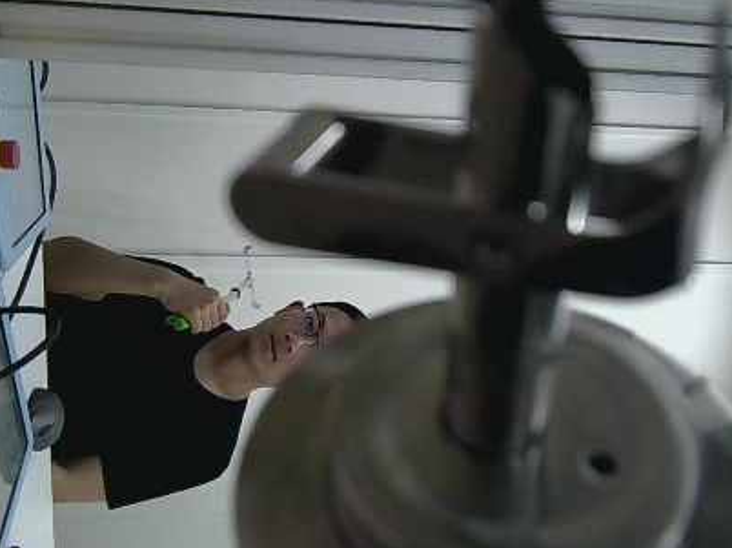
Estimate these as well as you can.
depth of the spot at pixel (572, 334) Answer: Close to 168 millimeters.
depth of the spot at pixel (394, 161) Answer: Close to 162 millimeters.
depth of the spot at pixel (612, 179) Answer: Close to 131 millimeters.
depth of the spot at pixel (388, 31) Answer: Close to 501 millimeters.
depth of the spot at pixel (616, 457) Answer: Close to 144 millimeters.
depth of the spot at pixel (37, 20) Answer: Close to 468 millimeters.
